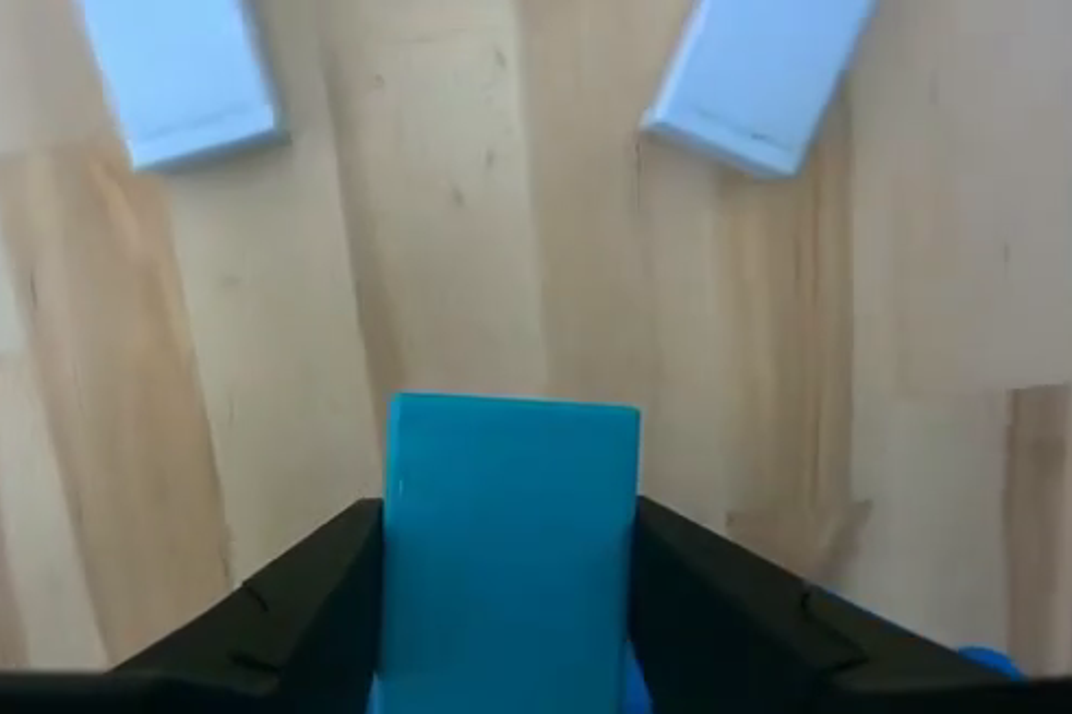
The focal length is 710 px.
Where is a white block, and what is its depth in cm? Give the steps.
Pixel: (180, 55)
Edges: (107, 91), (257, 44)
Size in the image = √((257 - 107)² + (91 - 44)²) = 157 px
Actual size ≈ 3.5 cm
Depth = focal length × actual size / size in the image = 710 × 3.5 / 157 = 15.8 cm
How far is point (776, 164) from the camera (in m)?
0.155
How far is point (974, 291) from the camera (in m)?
0.176
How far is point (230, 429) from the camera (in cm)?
18.7
